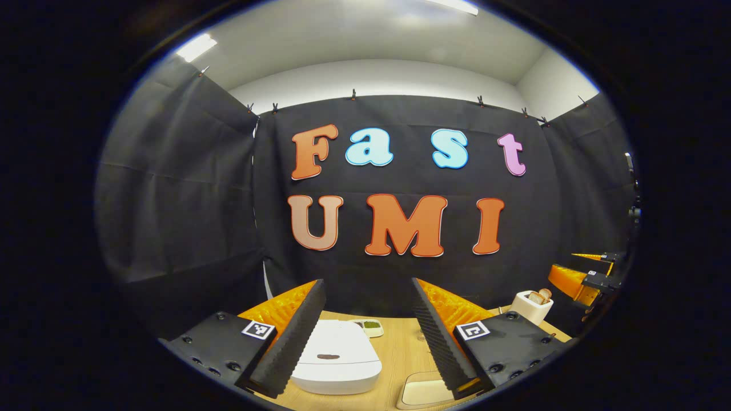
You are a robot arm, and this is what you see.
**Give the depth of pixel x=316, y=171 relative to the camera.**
921 millimetres

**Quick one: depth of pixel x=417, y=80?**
963 millimetres

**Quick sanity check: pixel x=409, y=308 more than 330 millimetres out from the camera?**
yes

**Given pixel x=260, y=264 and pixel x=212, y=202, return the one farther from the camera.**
pixel x=260, y=264

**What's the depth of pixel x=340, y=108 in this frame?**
926 millimetres

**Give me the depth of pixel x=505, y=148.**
677 millimetres

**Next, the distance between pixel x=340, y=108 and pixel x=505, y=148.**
953 millimetres

